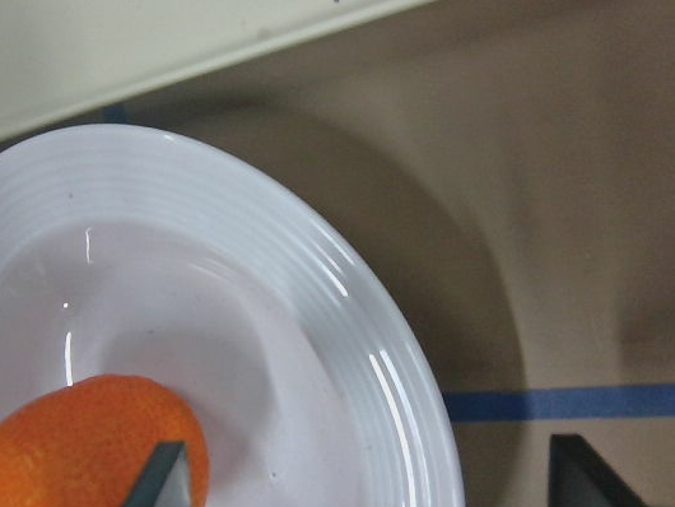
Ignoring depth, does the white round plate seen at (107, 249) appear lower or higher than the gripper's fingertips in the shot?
higher
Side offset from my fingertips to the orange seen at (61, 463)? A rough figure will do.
87 mm left
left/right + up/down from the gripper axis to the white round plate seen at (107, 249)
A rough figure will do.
87 mm left, 48 mm up
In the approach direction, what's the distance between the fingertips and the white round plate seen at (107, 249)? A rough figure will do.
~53 mm
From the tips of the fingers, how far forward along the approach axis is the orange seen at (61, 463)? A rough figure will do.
~11 mm
